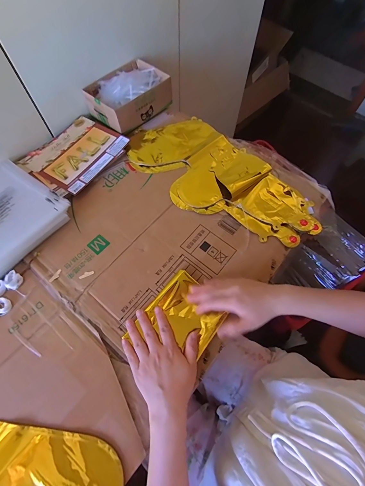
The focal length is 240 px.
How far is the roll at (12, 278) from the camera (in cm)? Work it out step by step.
Edge pixels: (19, 274), (6, 287)
True span ≈ 3.4 cm
Span in pixels = sqrt((19 - 6)^2 + (287 - 274)^2) = 18 px
Depth = focal length * true span / span in pixels = 240 * 3.4 / 18 = 45.3 cm
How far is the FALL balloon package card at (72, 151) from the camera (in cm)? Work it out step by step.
Edge pixels: (16, 164), (128, 139)
True span ≈ 26.5 cm
Span in pixels = sqrt((128 - 16)^2 + (164 - 139)^2) = 115 px
Depth = focal length * true span / span in pixels = 240 * 26.5 / 115 = 55.3 cm
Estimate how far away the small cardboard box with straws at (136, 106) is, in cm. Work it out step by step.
Edge pixels: (94, 117), (168, 74)
True span ≈ 21.8 cm
Span in pixels = sqrt((168 - 94)^2 + (117 - 74)^2) = 86 px
Depth = focal length * true span / span in pixels = 240 * 21.8 / 86 = 60.8 cm
